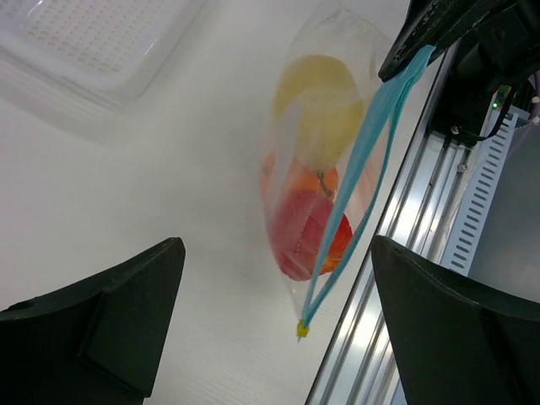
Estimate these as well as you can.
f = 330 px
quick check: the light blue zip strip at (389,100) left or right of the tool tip Going by the photo, right.
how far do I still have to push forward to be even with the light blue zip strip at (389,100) 0.040 meters forward.
